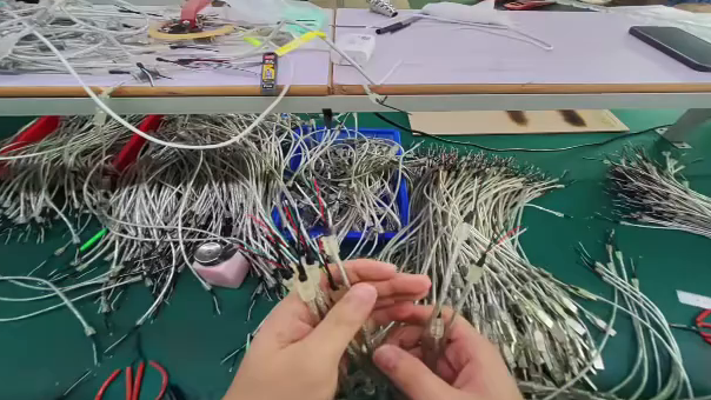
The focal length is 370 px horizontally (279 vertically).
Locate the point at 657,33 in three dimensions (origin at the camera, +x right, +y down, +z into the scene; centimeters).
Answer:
(44.4, -32.0, 44.5)

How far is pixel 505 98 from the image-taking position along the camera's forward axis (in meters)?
0.377

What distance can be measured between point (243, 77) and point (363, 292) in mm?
288

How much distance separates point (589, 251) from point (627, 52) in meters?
0.513

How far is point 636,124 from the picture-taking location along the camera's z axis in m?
0.982

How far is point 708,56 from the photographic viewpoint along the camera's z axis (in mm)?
399

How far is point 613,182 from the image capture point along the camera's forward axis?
82.5 cm

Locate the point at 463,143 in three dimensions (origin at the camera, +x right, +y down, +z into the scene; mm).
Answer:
(274, -192, 890)

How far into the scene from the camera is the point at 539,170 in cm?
85.6

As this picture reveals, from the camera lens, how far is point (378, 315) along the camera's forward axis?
0.300 meters

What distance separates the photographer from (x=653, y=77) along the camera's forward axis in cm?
37.3

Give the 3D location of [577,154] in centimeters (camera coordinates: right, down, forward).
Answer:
(57.7, -15.7, 90.0)

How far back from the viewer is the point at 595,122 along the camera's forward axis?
1000mm

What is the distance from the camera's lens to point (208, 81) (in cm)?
35.6
